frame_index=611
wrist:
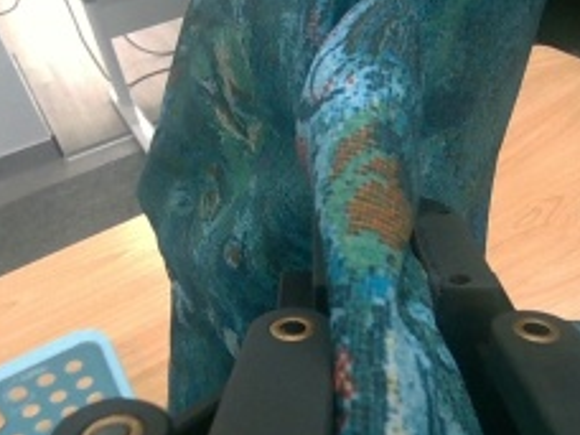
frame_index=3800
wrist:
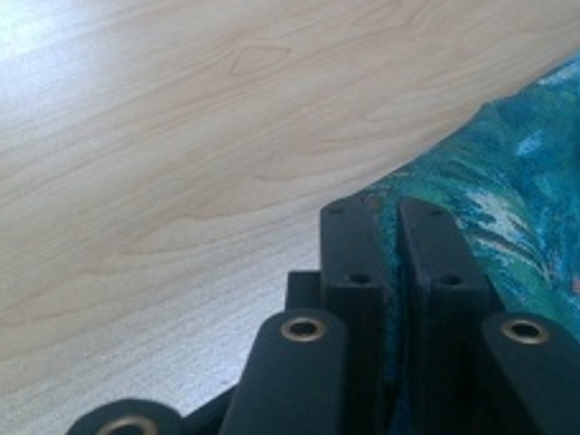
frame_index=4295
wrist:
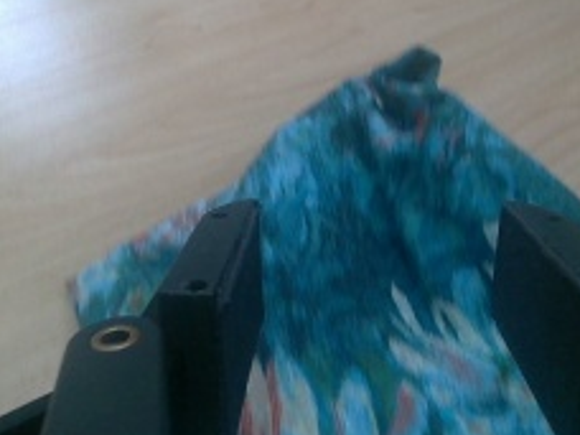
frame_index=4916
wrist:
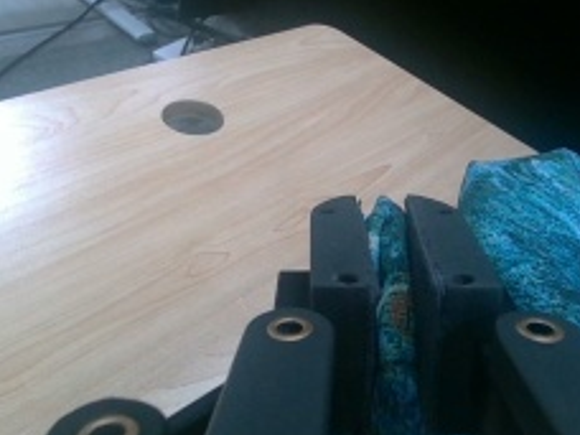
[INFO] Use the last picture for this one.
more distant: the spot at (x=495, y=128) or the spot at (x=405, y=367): the spot at (x=495, y=128)
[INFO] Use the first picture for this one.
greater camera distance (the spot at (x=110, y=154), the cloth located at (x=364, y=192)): the spot at (x=110, y=154)
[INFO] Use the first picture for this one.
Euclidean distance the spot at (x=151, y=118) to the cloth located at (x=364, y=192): 193 centimetres
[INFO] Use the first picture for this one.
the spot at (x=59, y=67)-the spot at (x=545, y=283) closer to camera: the spot at (x=545, y=283)
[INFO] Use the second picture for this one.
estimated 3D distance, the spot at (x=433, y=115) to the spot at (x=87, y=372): 16 centimetres
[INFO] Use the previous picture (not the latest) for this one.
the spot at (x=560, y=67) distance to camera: 30 centimetres
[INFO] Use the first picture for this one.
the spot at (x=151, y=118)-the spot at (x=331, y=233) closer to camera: the spot at (x=331, y=233)
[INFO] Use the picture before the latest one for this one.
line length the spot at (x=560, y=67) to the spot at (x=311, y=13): 14 centimetres
